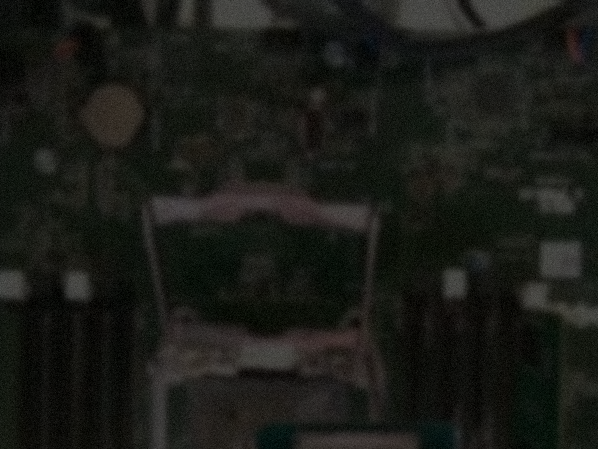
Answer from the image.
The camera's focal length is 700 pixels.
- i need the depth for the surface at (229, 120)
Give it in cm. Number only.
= 23.0
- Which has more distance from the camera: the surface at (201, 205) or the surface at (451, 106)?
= surface at (451, 106)
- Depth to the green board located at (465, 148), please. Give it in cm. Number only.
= 22.6
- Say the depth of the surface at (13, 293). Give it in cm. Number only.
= 21.5
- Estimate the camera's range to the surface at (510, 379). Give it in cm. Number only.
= 21.9
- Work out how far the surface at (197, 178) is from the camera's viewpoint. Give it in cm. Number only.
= 23.1
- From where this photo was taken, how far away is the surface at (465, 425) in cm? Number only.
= 22.3
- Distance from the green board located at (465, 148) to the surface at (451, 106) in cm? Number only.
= 1.5
